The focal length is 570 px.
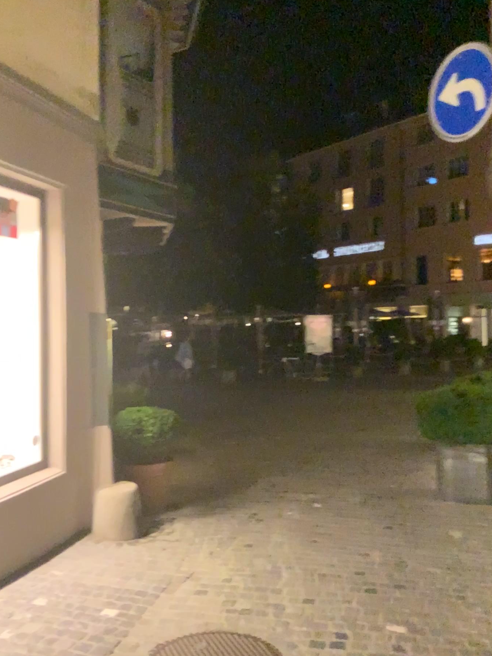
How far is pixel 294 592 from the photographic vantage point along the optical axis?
3.73 metres

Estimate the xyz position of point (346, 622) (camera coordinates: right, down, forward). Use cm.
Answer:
(57, 167, 330)

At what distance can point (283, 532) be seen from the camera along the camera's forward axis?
482 centimetres

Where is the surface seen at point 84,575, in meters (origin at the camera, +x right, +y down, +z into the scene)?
(-1.12, 1.71, 3.99)

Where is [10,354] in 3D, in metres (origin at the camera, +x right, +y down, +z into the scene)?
(-1.94, 0.22, 4.72)

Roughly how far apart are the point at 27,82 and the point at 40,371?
7.20 feet

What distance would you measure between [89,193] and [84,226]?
28cm

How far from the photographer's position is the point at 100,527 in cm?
469

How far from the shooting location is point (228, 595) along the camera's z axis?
12.2 ft

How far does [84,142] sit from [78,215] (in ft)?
1.96

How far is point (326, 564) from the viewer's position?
4150 mm

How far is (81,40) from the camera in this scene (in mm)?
4641

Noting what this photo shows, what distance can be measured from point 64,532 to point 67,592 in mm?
873

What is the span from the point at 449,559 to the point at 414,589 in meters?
0.58

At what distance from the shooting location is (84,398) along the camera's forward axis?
15.9 ft

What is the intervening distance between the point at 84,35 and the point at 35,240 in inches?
68.3

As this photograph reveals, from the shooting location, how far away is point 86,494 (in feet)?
16.0

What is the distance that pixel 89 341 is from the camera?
16.1 feet
